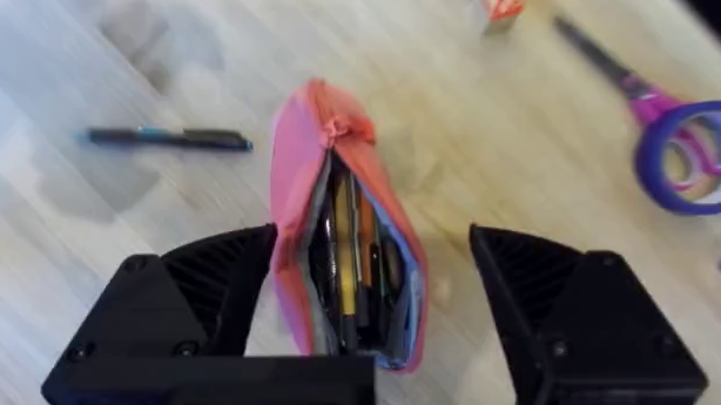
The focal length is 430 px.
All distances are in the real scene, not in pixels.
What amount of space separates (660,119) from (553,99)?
0.090 meters

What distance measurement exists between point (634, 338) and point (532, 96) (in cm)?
31.5

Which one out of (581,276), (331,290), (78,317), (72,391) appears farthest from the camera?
(78,317)

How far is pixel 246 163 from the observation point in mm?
370

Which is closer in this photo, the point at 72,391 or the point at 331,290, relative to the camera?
the point at 72,391

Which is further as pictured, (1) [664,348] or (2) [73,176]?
(2) [73,176]

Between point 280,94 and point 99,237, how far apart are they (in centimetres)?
19.3

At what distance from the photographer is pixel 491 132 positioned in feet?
1.250

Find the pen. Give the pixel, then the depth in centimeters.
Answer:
[170,137], 36.2 centimeters

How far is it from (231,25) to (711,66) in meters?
0.442

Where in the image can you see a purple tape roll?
[693,156]

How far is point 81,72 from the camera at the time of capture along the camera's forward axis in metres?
0.368

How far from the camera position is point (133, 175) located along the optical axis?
0.366 meters

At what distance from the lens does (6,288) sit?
1.170 feet

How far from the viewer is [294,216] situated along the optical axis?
0.283 m

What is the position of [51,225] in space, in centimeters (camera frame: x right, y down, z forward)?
(-25.7, 1.9, 36.1)

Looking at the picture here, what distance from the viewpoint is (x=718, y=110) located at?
13.81 inches

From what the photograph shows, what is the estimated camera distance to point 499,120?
38.2 cm

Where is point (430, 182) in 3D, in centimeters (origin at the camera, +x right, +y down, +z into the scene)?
(6.2, -1.8, 37.6)
